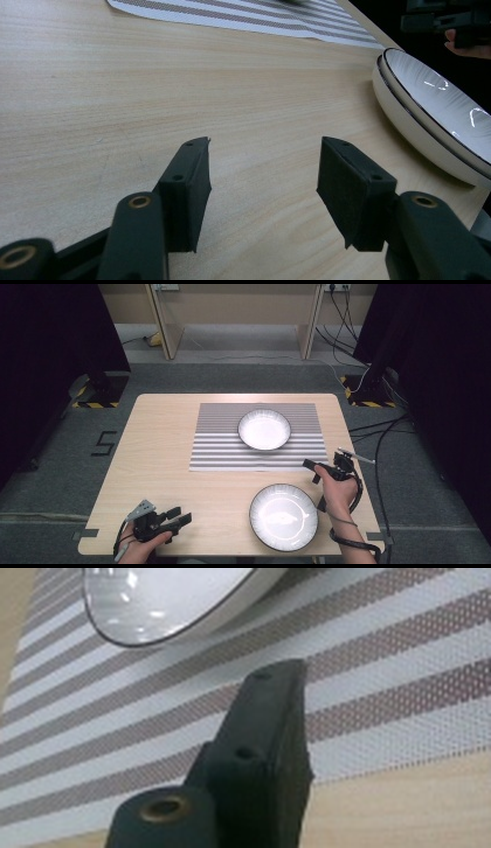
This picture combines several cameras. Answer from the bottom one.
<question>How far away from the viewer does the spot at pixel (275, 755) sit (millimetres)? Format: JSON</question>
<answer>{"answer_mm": 77}</answer>
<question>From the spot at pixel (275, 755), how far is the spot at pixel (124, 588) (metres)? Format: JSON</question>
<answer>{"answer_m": 0.244}</answer>
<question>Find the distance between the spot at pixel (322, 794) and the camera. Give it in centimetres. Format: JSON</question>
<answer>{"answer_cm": 20.0}</answer>
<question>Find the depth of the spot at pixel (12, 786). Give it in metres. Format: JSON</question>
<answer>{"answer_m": 0.387}</answer>
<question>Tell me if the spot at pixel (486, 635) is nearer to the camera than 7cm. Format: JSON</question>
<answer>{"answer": false}</answer>
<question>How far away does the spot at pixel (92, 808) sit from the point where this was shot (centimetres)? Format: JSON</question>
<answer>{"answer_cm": 31.2}</answer>
